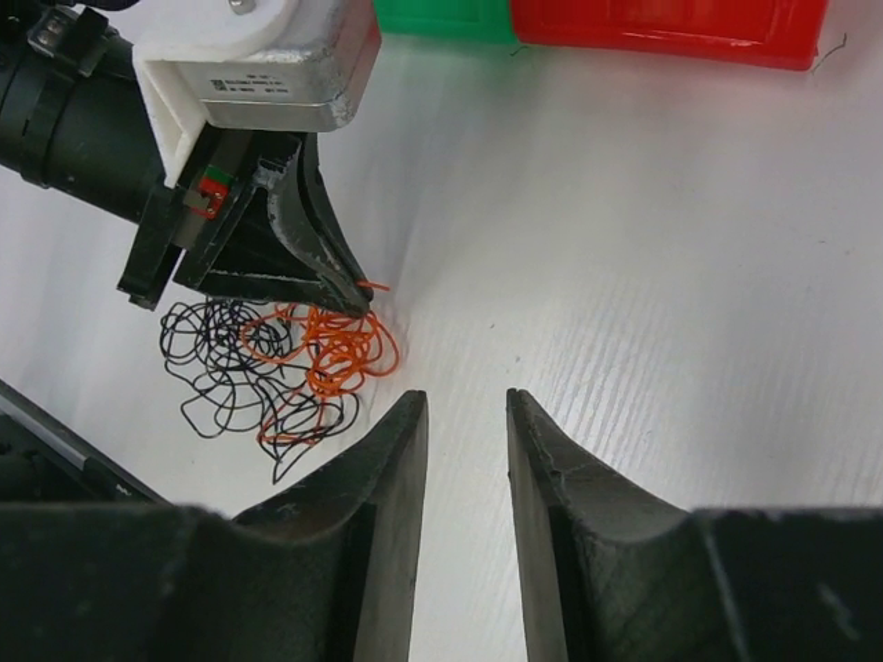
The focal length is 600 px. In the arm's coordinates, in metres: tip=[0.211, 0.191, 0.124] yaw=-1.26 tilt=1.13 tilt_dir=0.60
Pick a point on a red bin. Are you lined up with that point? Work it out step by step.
Red bin: at (759, 33)
Where the gripper would land if lowered straight down: (610, 412)
Error right in the image ≈ 0.069 m
Error up in the image ≈ 0.127 m
Image right, in the arm's axes = (cos(yaw), sin(yaw)) = (cos(-1.26), sin(-1.26)) = (0.306, -0.952)
Image up, in the arm's axes = (-sin(yaw), cos(yaw)) = (0.952, 0.306)
Move = error right · image right + error up · image up = 0.069 · (0.306, -0.952) + 0.127 · (0.952, 0.306) = (0.142, -0.027) m
Goal = tip + move = (0.211, 0.191) + (0.142, -0.027) = (0.353, 0.164) m
Distance to move = √(0.142² + (-0.027)²) = 0.145 m
Lined up (within 0.02 m)? 0.145 ≥ 0.02, so no
